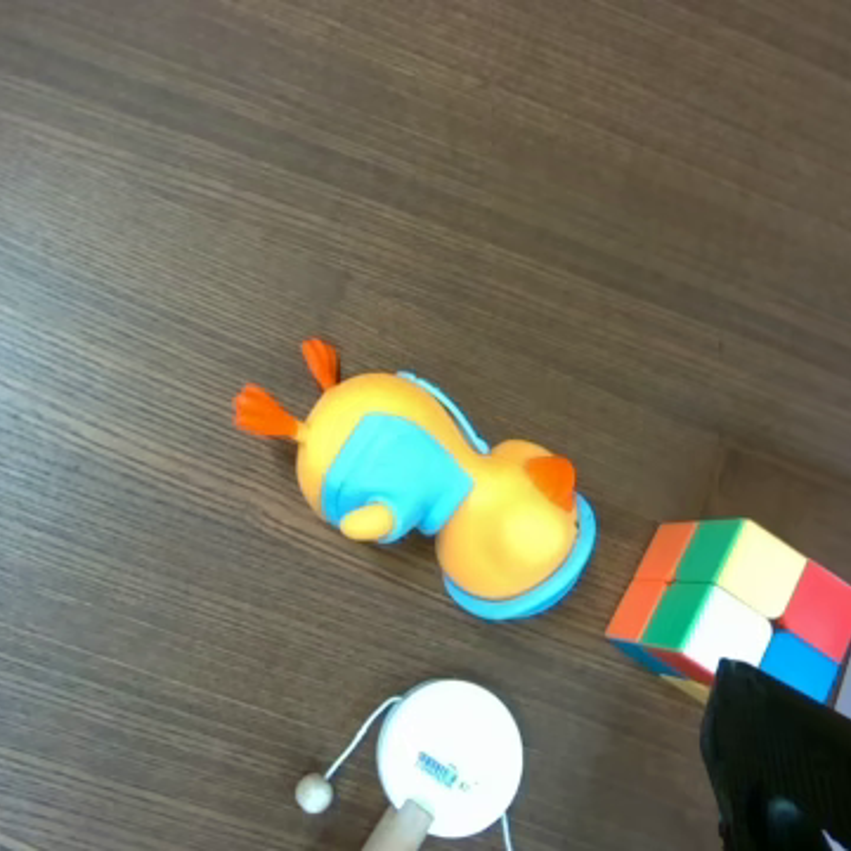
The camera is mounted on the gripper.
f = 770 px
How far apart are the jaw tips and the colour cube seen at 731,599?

0.189 metres

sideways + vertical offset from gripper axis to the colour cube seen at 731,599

right by 0.122 metres / down by 0.080 metres

